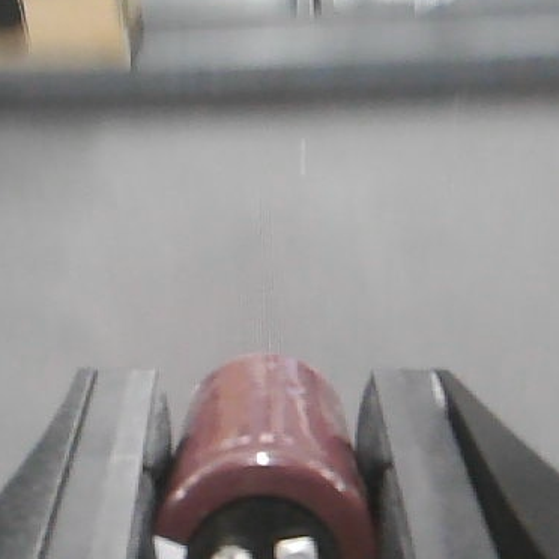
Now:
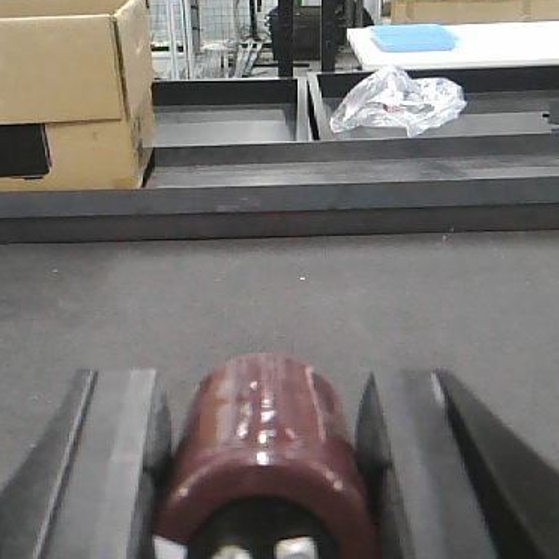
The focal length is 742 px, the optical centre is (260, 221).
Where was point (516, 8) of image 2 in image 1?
out of view
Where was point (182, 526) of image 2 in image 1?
on the gripper
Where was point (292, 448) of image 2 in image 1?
moved
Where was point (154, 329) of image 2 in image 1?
[146, 218]
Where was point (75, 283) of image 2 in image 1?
[61, 168]
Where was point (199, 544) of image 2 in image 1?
on the gripper
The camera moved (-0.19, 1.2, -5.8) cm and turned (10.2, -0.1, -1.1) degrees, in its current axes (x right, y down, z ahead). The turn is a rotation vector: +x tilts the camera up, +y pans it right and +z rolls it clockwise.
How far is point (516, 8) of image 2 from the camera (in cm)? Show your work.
In image 1: out of view, so can't triangulate
Depth ≈ 268.3 cm
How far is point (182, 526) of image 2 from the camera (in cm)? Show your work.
In image 1: it moves with the camera, so can't triangulate
Depth ≈ 8.0 cm
